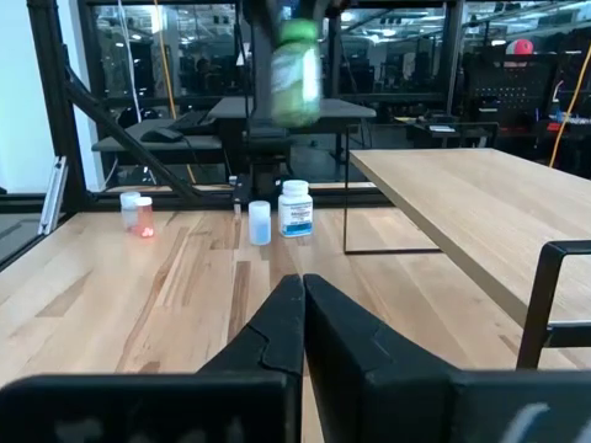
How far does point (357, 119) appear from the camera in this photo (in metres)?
1.103

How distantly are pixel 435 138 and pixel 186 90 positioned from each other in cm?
224.7

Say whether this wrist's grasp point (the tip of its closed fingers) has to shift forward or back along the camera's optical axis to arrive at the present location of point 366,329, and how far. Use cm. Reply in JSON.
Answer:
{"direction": "back", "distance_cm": 3.7}

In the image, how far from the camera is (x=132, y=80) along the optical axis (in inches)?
136.80

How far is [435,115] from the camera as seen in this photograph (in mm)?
2765

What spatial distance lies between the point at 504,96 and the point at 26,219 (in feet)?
7.543

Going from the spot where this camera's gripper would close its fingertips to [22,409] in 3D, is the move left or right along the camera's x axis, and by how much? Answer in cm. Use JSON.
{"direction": "left", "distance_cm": 2.7}

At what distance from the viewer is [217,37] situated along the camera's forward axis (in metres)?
3.390

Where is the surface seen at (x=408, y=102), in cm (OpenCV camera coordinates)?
(96.7, -102.6, 350.2)

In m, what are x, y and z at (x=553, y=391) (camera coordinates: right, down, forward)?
(0.023, 0.015, 0.036)

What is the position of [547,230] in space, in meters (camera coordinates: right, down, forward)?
(0.162, 0.006, 0.267)

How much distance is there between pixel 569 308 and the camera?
0.177m

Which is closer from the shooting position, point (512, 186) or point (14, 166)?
point (512, 186)

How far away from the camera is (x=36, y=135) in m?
3.216

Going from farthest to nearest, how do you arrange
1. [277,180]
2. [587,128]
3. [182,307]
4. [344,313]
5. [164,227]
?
[587,128] > [277,180] > [164,227] > [182,307] > [344,313]

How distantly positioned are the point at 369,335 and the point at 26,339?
418 mm

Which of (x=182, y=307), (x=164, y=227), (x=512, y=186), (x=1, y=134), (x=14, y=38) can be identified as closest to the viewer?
(x=512, y=186)

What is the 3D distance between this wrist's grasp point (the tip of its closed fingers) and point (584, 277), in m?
0.169

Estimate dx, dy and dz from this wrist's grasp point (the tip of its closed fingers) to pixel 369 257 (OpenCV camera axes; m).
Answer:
(0.100, 0.032, 0.452)

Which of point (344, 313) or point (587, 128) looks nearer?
point (344, 313)

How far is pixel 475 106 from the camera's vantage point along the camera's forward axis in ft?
7.259

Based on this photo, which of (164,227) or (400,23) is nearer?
(164,227)

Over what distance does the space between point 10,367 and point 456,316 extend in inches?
17.00

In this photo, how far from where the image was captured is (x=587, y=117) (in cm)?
253.2

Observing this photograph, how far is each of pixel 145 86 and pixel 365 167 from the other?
360.2cm

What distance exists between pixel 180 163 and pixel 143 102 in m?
2.900

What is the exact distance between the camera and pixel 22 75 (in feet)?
9.962
